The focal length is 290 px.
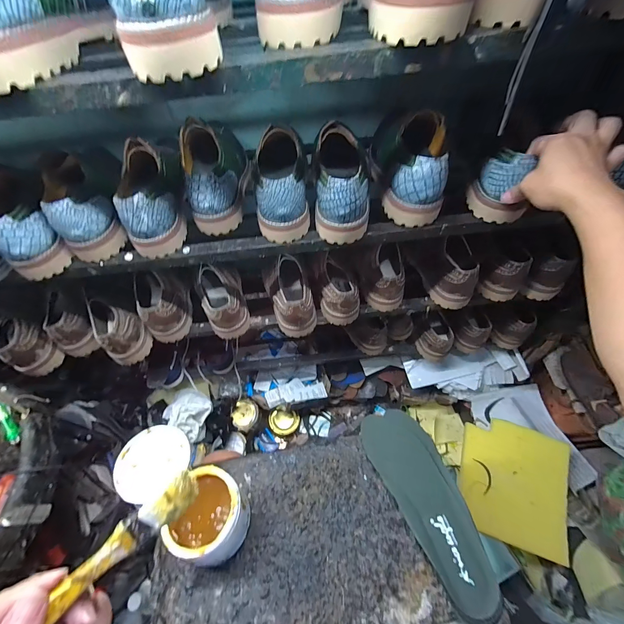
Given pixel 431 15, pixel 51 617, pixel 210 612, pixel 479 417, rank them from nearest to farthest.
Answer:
1. pixel 51 617
2. pixel 431 15
3. pixel 210 612
4. pixel 479 417

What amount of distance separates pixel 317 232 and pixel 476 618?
549 mm

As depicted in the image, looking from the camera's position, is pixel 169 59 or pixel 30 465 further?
pixel 30 465

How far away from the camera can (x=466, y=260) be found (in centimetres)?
64.1

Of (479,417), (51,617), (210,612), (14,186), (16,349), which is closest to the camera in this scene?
(51,617)

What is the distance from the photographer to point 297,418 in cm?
99.3

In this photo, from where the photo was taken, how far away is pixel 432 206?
44.4 cm

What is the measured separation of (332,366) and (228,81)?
2.611 feet

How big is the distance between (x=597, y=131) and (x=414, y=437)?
0.479 m

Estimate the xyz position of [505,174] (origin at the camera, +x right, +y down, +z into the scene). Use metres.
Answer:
(0.273, -0.193, 0.409)

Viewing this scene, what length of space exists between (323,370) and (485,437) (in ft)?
1.588

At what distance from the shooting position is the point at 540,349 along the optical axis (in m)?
0.797

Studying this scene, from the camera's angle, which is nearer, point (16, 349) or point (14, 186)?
point (14, 186)

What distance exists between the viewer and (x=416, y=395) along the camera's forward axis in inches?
37.37

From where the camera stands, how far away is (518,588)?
69.5 cm

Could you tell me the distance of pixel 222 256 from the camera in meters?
0.484

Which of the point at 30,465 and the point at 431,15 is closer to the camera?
the point at 431,15

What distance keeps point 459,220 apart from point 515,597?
888mm

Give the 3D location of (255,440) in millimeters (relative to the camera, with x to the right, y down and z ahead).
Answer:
(-192, 436, 985)

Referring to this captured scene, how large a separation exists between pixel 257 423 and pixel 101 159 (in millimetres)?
810

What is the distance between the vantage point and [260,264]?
73.1 centimetres

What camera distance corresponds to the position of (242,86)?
295mm

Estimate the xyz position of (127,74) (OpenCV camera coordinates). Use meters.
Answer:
(-0.179, -0.231, 0.282)
